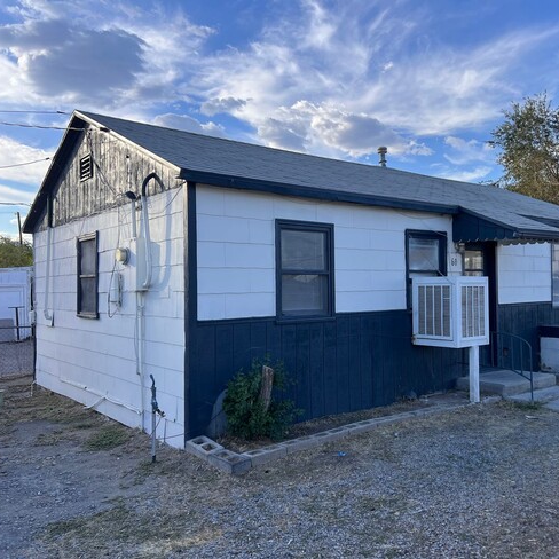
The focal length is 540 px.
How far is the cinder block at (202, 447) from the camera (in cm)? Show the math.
Edges: (184, 446), (224, 449)
Real size ≈ 38.4 cm
Size in the image = √((224 - 184)² + (449 - 446)²) = 40 px
Distance = focal length · real size / size in the image = 540 · 38.4 / 40 = 518.4 cm
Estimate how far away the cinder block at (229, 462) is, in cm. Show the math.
Edges: (207, 456), (251, 468)
Real size ≈ 40.2 cm
Size in the image = √((251 - 207)² + (468 - 456)²) = 46 px
Distance = focal length · real size / size in the image = 540 · 40.2 / 46 = 471.9 cm
